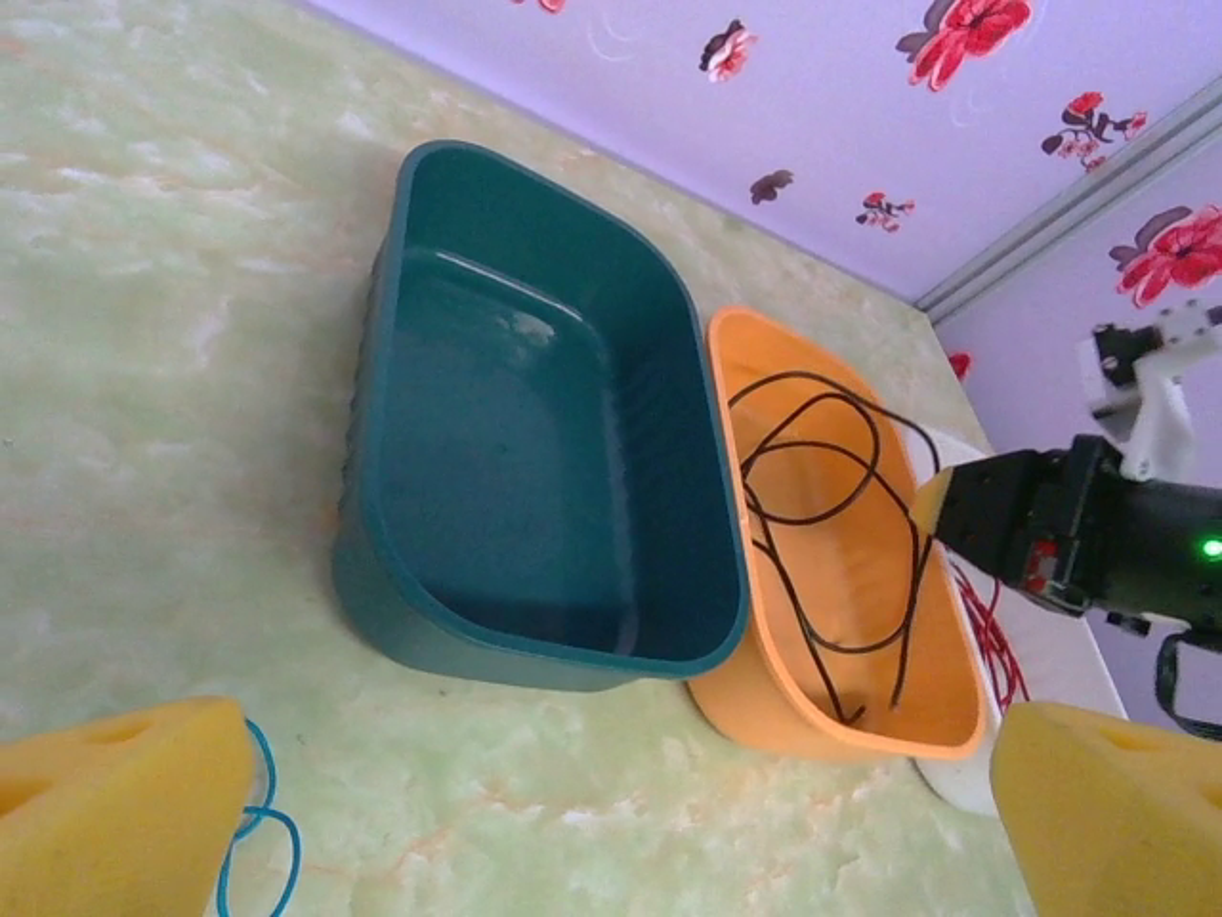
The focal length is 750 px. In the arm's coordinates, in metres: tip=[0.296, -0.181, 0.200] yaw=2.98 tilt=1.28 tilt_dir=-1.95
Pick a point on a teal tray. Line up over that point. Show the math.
Teal tray: pixel (516, 640)
Where the gripper would land: (234, 898)
Offset right in the image: about 0.045 m
Offset up in the image: about 0.066 m
Image right, in the arm's axes = (cos(yaw), sin(yaw)) = (cos(2.98), sin(2.98)) = (-0.987, 0.161)
Image up, in the arm's axes = (-sin(yaw), cos(yaw)) = (-0.161, -0.987)
Move = offset right * image right + offset up * image up = 0.045 * (-0.987, 0.161) + 0.066 * (-0.161, -0.987) = (-0.055, -0.058) m
New position = tip + move = (0.296, -0.181) + (-0.055, -0.058) = (0.241, -0.239) m
Distance to move = sqrt((-0.055)^2 + (-0.058)^2) = 0.080 m
Lined up before the move (within 0.02 m)? 0.080 >= 0.02, so no
